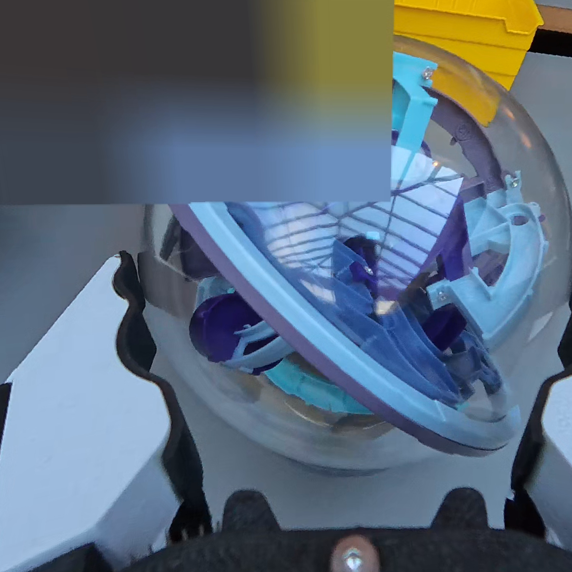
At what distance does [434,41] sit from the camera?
38.6cm

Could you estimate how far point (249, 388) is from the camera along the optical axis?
0.119 meters

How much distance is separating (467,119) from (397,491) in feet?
0.534

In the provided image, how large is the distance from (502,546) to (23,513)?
6.5 centimetres

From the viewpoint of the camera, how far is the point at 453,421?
93 millimetres

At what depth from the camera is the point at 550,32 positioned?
580 mm

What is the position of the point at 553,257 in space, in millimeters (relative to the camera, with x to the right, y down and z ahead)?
(75, -8, 105)

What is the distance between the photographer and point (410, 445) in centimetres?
11.9

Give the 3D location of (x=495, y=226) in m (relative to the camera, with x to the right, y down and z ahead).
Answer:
(0.057, -0.016, 0.105)

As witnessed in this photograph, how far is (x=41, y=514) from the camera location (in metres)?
0.068

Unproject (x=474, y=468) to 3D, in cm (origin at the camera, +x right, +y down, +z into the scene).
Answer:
(9.3, 8.8, 19.5)

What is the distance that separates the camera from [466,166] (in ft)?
0.355

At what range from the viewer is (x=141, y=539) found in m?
0.071

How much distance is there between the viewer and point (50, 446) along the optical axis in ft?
0.253

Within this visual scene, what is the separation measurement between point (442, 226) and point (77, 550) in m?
0.093
